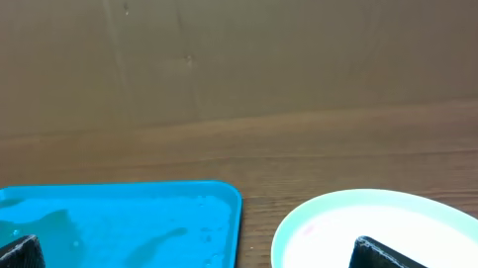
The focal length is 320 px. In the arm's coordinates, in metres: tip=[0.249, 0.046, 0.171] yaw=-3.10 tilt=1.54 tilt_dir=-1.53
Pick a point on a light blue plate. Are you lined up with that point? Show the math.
Light blue plate: pixel (137, 238)
Where the gripper would land, going straight down: below the image
Error right in the image ≈ -0.102 m
Error up in the image ≈ 0.208 m
Image right, in the arm's axes = (cos(yaw), sin(yaw)) = (cos(-3.10), sin(-3.10)) = (-0.999, -0.042)
Image up, in the arm's axes = (-sin(yaw), cos(yaw)) = (0.042, -0.999)
Move = error right × image right + error up × image up = -0.102 × (-0.999, -0.042) + 0.208 × (0.042, -0.999) = (0.111, -0.204) m
Goal = tip + move = (0.249, 0.046) + (0.111, -0.204) = (0.360, -0.158) m
Distance to move = √(0.111² + (-0.204)²) = 0.232 m
Lined up (within 0.02 m)? 0.232 ≥ 0.02, so no
